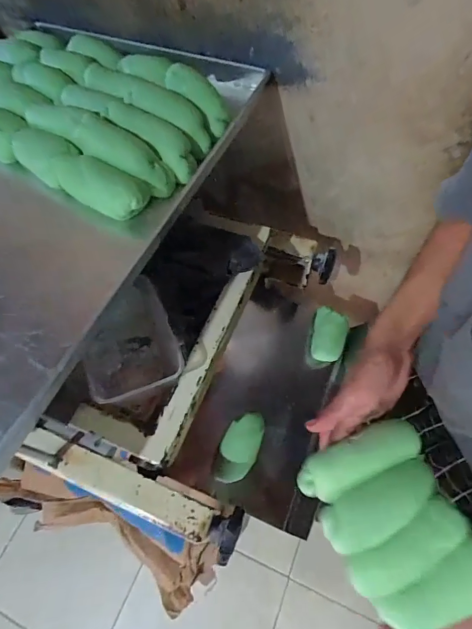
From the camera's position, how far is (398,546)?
1.109ft

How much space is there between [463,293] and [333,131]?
36.0 centimetres

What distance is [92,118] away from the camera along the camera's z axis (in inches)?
18.68

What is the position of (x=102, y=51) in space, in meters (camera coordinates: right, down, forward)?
(-0.202, -0.400, 0.578)

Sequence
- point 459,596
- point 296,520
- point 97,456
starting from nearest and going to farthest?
point 459,596, point 97,456, point 296,520

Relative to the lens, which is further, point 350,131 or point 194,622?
point 194,622

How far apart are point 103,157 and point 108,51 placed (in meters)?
0.258

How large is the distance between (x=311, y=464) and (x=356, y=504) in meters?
0.052

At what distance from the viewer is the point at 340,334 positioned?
0.694 meters

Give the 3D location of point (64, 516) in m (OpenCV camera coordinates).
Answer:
(-0.466, 0.551, 1.038)

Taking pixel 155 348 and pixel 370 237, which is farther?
pixel 370 237

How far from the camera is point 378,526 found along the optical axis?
0.341m

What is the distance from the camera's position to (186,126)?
1.600 feet

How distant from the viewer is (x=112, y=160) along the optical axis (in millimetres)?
447

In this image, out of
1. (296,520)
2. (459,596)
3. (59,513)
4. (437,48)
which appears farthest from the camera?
(59,513)

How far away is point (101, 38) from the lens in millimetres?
620

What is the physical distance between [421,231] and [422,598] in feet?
1.859

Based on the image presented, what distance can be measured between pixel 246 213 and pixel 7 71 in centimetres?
45.2

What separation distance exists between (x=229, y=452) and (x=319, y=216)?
481 millimetres

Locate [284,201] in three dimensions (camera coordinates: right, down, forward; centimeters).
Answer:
(9.9, -23.2, 78.4)

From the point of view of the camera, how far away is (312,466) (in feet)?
1.216

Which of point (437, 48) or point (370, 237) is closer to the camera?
point (437, 48)

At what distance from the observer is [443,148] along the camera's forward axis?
21.91 inches
